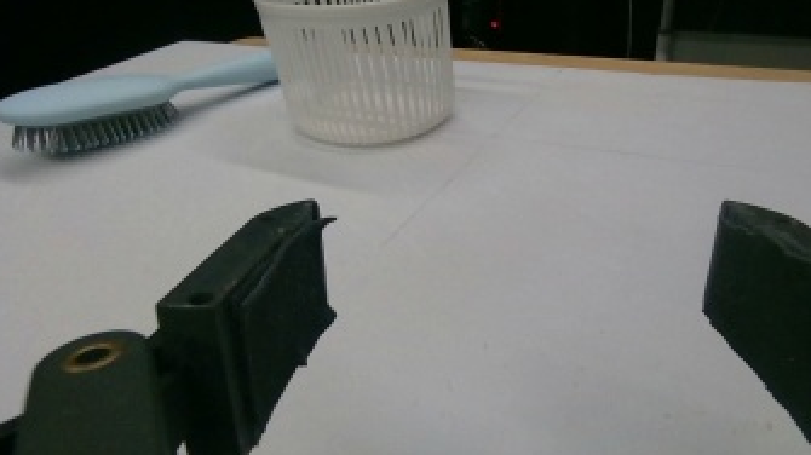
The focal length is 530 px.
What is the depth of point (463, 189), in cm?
30.2
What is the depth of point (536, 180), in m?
0.31
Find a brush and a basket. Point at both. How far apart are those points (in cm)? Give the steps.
Brush: pixel (76, 114), depth ~ 36.3 cm
Basket: pixel (354, 27), depth ~ 30.9 cm
Difference in the image plane ~ 21.0 cm
Depth difference = 36.3 - 30.9 = 5.4 cm
Straight-line distance = sqrt(difference in the image plane**2 + depth difference**2) = sqrt(21.0**2 + 5.4**2) = 21.7 cm
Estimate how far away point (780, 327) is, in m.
0.08
